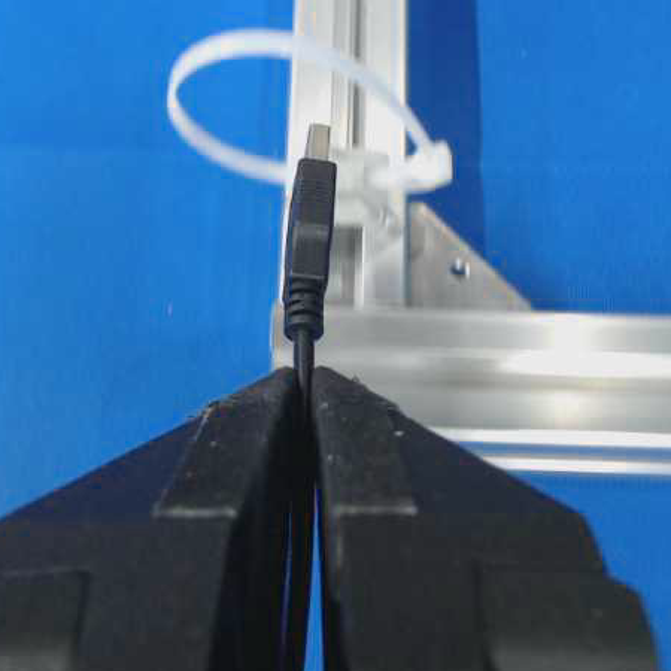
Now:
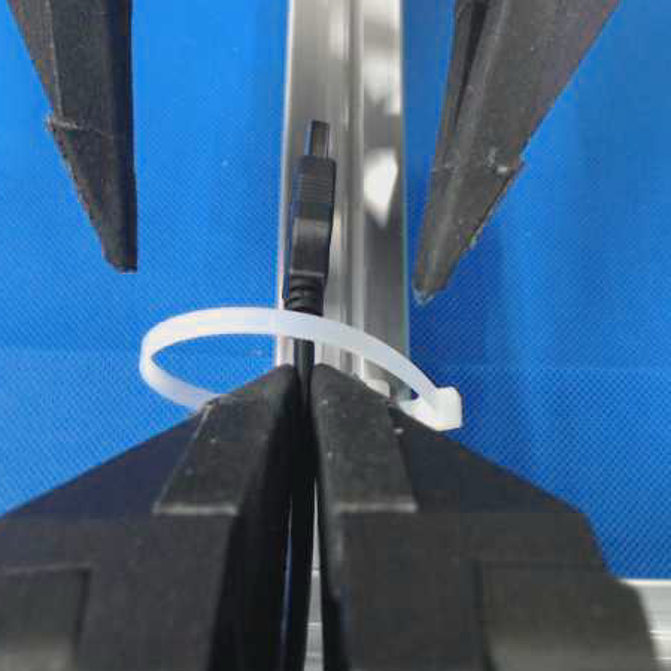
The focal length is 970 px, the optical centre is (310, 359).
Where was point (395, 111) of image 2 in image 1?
out of view
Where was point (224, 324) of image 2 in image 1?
[246, 48]
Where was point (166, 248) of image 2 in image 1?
hidden
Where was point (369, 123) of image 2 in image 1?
out of view
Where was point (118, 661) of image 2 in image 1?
on the gripper
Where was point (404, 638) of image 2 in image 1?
on the gripper
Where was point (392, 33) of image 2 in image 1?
out of view
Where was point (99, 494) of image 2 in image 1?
on the gripper
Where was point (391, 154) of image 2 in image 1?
out of view
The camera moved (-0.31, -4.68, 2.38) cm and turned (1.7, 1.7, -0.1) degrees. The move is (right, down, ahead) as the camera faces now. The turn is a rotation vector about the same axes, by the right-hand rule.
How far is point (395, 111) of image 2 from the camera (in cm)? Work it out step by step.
Match in image 1: out of view, so can't triangulate
Depth ≈ 24.8 cm
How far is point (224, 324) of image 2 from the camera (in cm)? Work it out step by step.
Match in image 1: (246, 48)
Lens distortion: small
Corrected for the turn = (246, 48) rotated by (-1.7, -1.7, 0.1) degrees = (218, 79)
Parallax in y = 79 - 324 = -245 px
Pixels from centre = 79 - 359 = -280 px
Depth = (focal length * move down - pixels from centre * move ahead) / parallax = (970 * (-4.68) - (-280) * 2.38) / (-245) = (-4539.6 - (-666.4)) / (-245) = -3873.2 / (-245) = 15.8 cm
